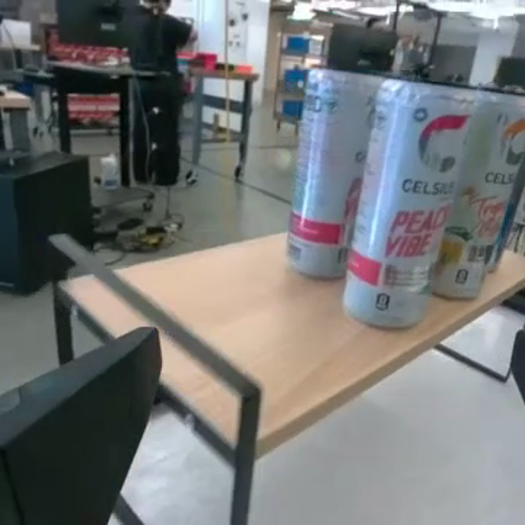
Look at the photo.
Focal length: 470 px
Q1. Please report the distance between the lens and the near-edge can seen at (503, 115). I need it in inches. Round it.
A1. Roughly 13 in.

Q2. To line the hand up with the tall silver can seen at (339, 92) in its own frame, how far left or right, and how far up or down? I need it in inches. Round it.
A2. Go 1 in right and 2 in up.

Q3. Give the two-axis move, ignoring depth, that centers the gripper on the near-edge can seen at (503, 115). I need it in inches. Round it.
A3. It needs 5 in right and 2 in up.

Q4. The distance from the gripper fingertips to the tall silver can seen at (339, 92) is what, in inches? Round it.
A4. 10 in from the fingertips.

